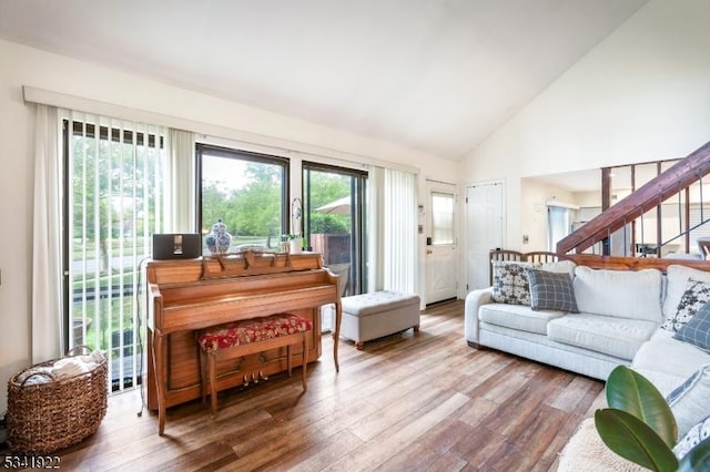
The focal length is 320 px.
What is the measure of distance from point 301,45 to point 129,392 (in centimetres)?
304

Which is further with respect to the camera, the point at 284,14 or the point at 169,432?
the point at 284,14

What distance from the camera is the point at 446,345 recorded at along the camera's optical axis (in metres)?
3.46

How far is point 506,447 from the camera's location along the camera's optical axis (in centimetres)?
184

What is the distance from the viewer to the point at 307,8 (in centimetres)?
241

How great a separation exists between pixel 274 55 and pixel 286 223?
1.55 m

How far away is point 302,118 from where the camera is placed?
11.4ft

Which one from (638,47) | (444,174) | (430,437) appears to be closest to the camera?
(430,437)

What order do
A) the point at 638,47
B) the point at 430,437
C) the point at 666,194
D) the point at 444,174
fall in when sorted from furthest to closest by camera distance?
the point at 444,174, the point at 638,47, the point at 666,194, the point at 430,437

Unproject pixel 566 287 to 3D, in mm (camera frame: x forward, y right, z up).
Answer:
(3098, 2026, -495)

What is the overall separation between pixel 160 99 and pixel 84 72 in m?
0.47

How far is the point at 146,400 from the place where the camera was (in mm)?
2230

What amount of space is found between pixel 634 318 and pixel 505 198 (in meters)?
2.59

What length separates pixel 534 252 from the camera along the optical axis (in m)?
4.74

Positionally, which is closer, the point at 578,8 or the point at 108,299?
the point at 108,299

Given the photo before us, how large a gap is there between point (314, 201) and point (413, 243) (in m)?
1.69

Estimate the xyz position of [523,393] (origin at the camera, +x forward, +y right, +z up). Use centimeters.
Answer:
(244, 127, -119)

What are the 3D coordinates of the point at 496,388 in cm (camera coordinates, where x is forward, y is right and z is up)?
(252, 110, -119)

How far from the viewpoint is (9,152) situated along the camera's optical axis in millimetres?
2043

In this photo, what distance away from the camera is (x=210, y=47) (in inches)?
96.7

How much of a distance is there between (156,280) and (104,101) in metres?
1.38

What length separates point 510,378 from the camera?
269 centimetres

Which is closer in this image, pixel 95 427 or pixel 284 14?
pixel 95 427
